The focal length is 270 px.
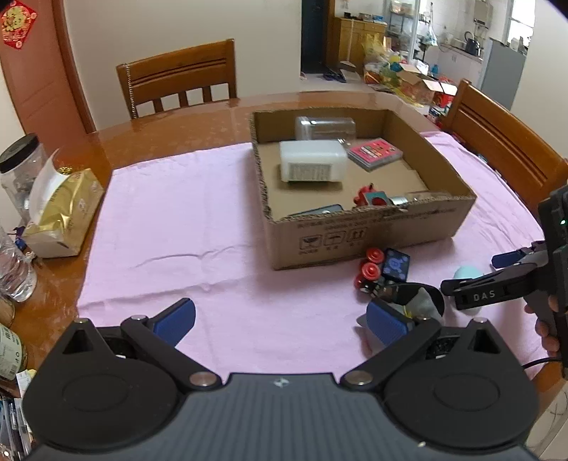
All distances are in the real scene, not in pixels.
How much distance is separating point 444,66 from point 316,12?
2.40 metres

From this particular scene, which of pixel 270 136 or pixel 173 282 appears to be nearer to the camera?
pixel 173 282

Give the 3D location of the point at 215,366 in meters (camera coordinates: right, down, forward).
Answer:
(-0.059, 0.115, 0.214)

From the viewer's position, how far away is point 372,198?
266 mm

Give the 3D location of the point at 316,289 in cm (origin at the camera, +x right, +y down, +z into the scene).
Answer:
(3.6, 5.1, 26.6)

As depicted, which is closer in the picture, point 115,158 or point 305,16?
point 115,158

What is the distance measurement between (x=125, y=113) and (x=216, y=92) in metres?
0.78

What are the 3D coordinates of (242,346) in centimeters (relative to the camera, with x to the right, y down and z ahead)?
(-3.5, 9.9, 22.7)

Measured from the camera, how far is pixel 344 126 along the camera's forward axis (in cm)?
38.2

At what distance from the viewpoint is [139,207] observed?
34.2 cm

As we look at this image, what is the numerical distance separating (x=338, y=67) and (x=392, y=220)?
385.2 cm

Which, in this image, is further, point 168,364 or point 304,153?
point 304,153

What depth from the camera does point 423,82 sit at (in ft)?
7.82

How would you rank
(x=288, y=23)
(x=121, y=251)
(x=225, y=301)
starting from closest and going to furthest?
1. (x=225, y=301)
2. (x=121, y=251)
3. (x=288, y=23)

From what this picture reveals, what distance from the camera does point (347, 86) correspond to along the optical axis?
281.3cm

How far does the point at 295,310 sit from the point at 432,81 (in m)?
3.48

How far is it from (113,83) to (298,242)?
2.17 m

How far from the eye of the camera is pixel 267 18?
56.90 inches

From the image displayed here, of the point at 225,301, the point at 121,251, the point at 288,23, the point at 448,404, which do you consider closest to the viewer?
the point at 448,404

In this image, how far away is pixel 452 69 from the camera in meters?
3.08

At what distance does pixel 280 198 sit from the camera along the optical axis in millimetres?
327

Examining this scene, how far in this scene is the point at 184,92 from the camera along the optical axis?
2.410 feet

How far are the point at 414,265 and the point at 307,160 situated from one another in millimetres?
181
